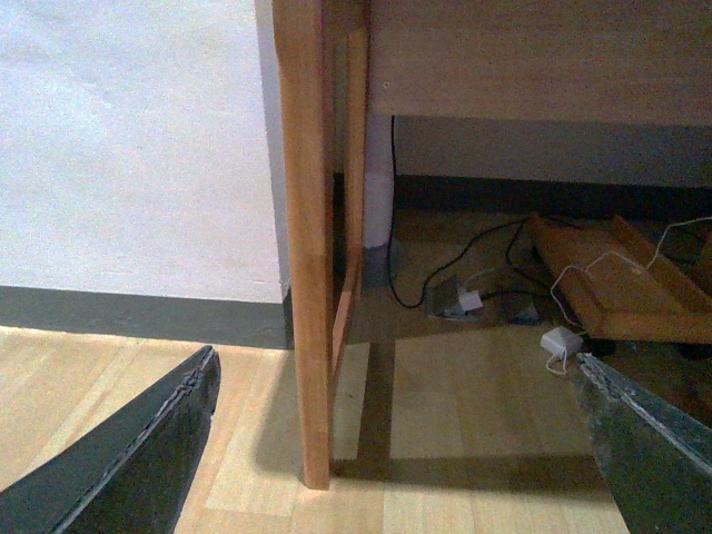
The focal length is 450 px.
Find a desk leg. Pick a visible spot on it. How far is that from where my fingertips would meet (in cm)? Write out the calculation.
Where the fingertips would meet: at (394, 366), depth ≈ 10.2 cm
Desk leg: at (300, 32), depth ≈ 32.1 cm
Forward = object depth - fingertip depth = 32.1 - 10.2 = 21.9 cm
Right of the fingertips ≈ -4.9 cm
Down from the fingertips ≈ -19.6 cm
Total distance = √(forward² + right² + down²) = √(21.9² + (-4.9)² + (-19.6)²) = 29.8 cm
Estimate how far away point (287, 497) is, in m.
0.632
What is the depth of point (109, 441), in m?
0.070
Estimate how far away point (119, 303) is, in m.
0.824
